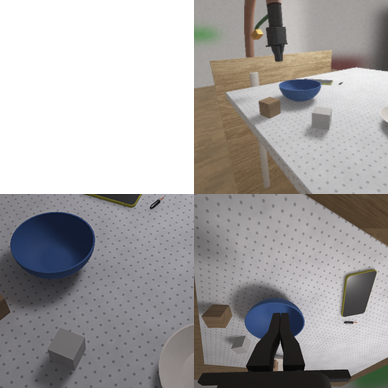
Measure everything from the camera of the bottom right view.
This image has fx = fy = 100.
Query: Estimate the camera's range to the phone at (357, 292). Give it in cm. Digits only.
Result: 26.3
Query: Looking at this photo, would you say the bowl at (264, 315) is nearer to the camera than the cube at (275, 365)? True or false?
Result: true
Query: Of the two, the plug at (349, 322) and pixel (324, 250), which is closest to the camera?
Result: pixel (324, 250)
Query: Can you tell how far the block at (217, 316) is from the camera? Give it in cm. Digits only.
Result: 23.4
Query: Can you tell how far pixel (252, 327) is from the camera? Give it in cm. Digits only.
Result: 26.6
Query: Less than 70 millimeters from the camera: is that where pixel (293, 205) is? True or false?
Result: false
